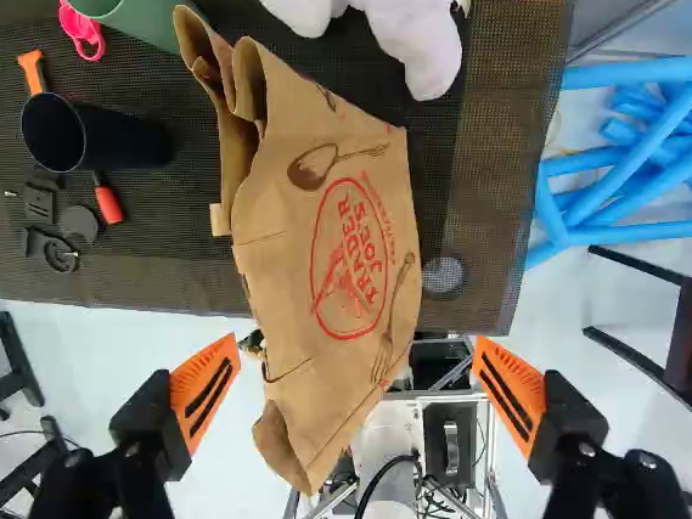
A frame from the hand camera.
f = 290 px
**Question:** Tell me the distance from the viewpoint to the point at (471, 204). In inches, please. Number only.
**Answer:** 18.9

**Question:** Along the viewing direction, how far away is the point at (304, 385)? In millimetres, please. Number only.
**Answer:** 273

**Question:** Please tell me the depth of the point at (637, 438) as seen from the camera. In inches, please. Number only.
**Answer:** 49.8

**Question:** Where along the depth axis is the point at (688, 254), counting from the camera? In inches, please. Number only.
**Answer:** 40.5

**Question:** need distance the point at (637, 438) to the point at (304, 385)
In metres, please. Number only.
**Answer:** 1.910

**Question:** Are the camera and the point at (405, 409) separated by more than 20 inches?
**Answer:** yes

